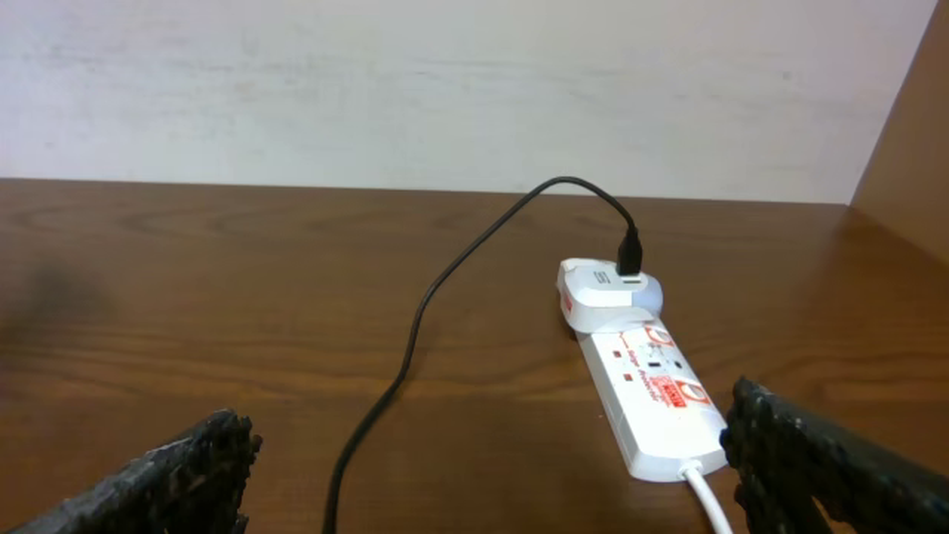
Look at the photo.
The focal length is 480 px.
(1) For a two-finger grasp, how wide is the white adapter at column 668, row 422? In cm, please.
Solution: Probably around 6.3 cm.
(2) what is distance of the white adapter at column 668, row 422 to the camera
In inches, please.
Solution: It's roughly 10.9 in from the lens.
